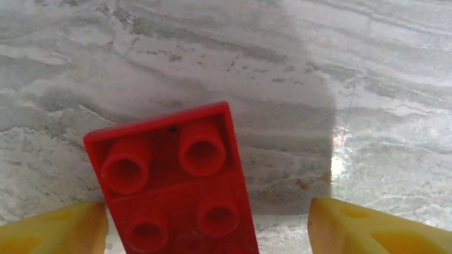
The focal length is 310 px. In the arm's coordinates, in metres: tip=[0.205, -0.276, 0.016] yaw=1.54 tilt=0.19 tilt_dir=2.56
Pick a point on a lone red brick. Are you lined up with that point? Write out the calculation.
Lone red brick: pixel (177, 201)
Spot straight below the gripper: (205, 216)
Error right in the image ≈ -0.007 m
Error up in the image ≈ 0.014 m
Image right, in the arm's axes = (cos(yaw), sin(yaw)) = (cos(1.54), sin(1.54)) = (0.031, 1.000)
Image up, in the arm's axes = (-sin(yaw), cos(yaw)) = (-1.000, 0.031)
Move = error right * image right + error up * image up = -0.007 * (0.031, 1.000) + 0.014 * (-1.000, 0.031) = (-0.014, -0.007) m
Target = tip + move = (0.205, -0.276) + (-0.014, -0.007) = (0.191, -0.283) m
Length of the move = sqrt((-0.014)^2 + (-0.007)^2) = 0.016 m
Lined up (within 0.02 m)? 0.016 < 0.02, so yes
